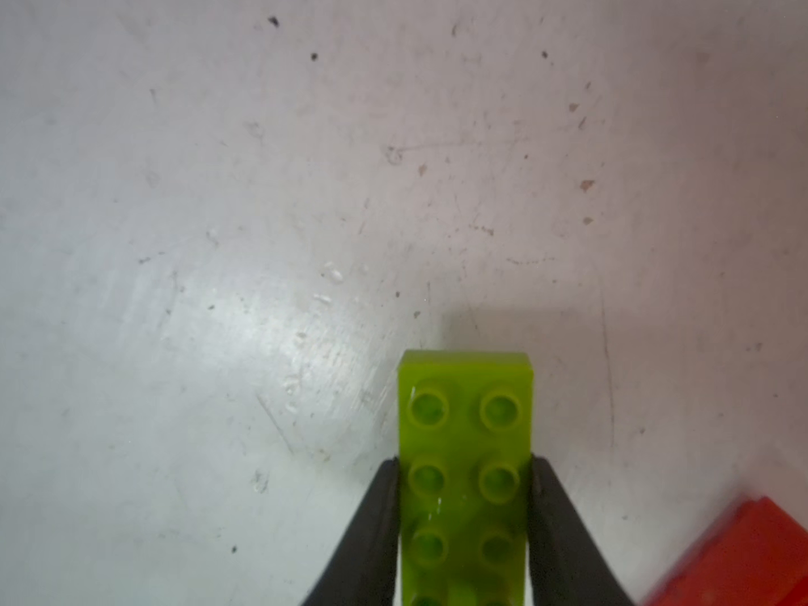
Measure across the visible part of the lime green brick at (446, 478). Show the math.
Physical size ~ 2.9 cm
Edges: (401, 478), (529, 478)
Size in the image = 529 - 401 = 128 px
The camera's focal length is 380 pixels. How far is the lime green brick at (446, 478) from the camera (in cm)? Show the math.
Depth = focal length * physical size / size in the image = 380 * 2.9 / 128 = 8.6 cm
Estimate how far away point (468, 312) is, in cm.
11.3
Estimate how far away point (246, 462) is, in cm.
11.6
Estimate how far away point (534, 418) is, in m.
0.117
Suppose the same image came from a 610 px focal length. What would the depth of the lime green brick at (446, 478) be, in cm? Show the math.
Depth = focal length * physical size / size in the image = 610 * 2.9 / 128 = 13.8 cm
